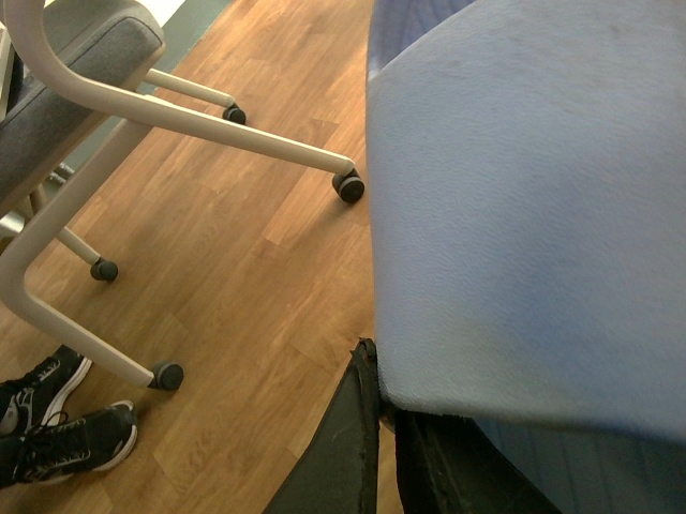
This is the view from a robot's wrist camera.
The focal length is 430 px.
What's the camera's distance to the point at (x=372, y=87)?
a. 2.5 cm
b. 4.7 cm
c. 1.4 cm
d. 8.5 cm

d.

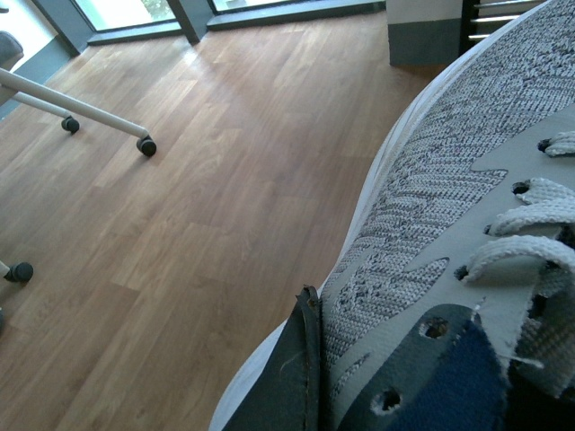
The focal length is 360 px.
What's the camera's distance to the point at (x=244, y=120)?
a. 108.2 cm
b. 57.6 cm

a.

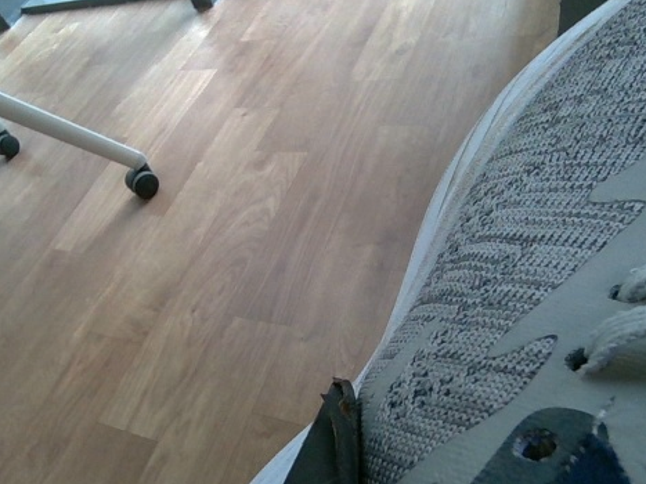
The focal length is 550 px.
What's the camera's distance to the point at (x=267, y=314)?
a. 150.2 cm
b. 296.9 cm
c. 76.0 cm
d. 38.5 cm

c.

